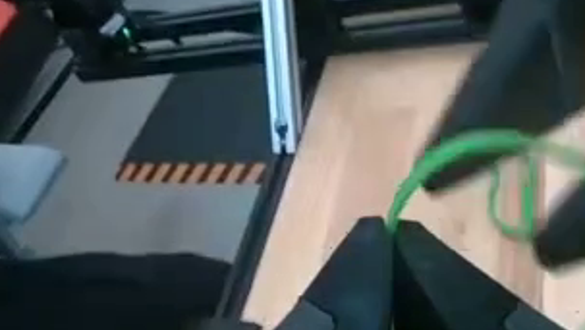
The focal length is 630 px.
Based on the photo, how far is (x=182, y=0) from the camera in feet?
8.047

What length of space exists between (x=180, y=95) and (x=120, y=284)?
1.410 metres

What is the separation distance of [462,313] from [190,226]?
1621 mm

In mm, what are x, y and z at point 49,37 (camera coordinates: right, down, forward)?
(-933, -493, 2449)

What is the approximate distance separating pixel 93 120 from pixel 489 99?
6.975 feet

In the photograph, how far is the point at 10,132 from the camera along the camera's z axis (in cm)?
225.4

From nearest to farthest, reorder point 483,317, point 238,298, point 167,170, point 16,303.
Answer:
point 483,317 → point 238,298 → point 16,303 → point 167,170

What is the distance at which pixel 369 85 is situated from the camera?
1.656 feet

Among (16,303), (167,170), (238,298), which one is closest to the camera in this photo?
(238,298)

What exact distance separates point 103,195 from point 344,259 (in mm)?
1866

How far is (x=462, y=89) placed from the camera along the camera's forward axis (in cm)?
15.4

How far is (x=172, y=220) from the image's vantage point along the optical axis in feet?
5.565

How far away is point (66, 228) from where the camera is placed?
184.0 cm

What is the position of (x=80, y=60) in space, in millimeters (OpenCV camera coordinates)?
(-214, -106, 644)

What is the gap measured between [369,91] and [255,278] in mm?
178

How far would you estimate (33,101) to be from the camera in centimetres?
232.7

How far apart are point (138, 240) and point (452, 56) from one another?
4.449 ft

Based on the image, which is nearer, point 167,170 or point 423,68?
point 423,68

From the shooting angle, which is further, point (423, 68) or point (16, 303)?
point (16, 303)

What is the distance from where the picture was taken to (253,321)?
40.0 cm

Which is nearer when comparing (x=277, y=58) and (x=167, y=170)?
(x=277, y=58)

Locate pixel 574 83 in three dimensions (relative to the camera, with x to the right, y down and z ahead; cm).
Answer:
(8.0, -2.3, 17.2)

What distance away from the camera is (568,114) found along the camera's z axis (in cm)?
17.5
